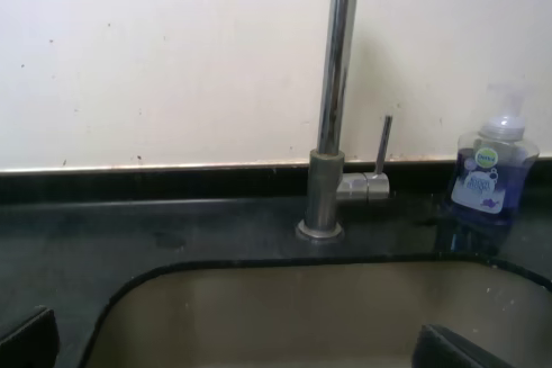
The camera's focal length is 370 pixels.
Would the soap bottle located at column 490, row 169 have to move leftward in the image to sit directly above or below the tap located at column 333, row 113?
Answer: Yes
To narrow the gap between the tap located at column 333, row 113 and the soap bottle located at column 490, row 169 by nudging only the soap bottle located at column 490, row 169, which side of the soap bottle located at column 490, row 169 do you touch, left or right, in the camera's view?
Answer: Right
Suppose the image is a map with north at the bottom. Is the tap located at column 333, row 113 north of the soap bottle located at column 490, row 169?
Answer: No
